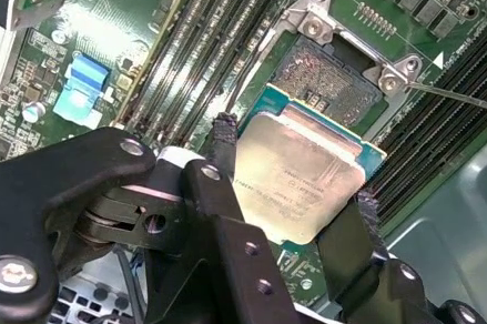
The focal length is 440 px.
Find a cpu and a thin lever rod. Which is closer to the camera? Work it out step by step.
Cpu: at (300, 186), depth ≈ 14.6 cm
Thin lever rod: at (466, 98), depth ≈ 21.8 cm
Comparison: 14.6 < 21.8
Answer: cpu
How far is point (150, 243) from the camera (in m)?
0.11
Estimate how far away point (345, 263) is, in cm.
13.7
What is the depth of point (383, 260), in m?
0.13
